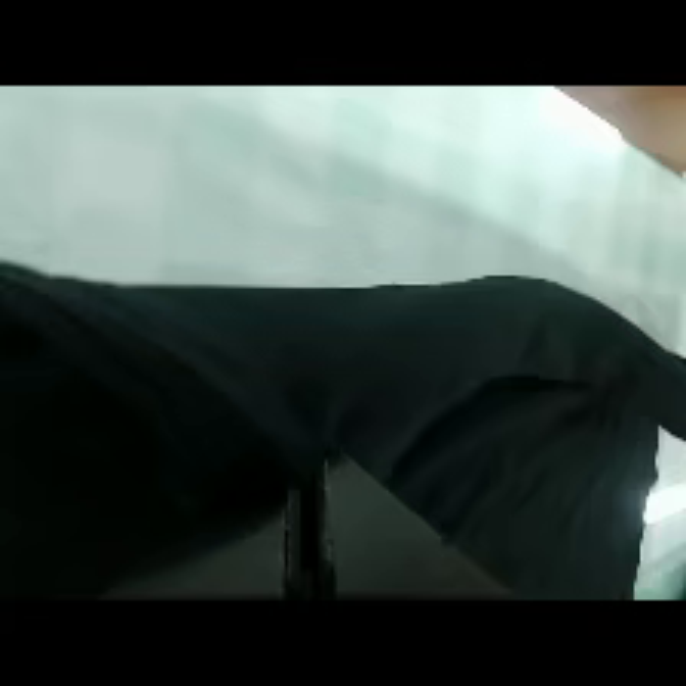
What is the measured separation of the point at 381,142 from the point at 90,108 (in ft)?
0.474

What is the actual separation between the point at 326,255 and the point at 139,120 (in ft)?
0.337

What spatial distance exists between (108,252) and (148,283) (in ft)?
0.060

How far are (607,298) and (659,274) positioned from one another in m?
0.106

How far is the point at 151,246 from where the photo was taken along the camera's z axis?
0.249 metres

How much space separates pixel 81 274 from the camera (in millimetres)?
231

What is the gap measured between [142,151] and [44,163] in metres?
0.035

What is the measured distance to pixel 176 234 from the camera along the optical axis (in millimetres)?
256

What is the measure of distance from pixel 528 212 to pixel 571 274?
0.075 meters

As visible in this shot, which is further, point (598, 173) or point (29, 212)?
point (598, 173)

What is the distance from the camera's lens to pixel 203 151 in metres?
0.260

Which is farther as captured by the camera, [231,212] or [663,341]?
[663,341]

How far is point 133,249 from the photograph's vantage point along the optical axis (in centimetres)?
24.4

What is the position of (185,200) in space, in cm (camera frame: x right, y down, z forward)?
(-4.7, -5.4, 25.7)

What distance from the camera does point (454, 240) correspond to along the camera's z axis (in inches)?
15.13

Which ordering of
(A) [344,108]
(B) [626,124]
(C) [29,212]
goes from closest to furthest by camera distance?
(C) [29,212] < (A) [344,108] < (B) [626,124]

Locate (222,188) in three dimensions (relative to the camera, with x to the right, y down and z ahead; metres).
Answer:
(-0.035, -0.061, 0.268)

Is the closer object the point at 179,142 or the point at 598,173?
the point at 179,142

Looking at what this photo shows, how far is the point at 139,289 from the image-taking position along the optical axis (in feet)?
0.797

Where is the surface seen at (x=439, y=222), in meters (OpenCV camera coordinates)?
(0.061, -0.067, 0.372)

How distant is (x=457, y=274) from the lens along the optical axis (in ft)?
1.282

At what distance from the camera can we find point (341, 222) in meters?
0.318

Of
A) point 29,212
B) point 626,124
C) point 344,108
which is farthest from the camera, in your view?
point 626,124
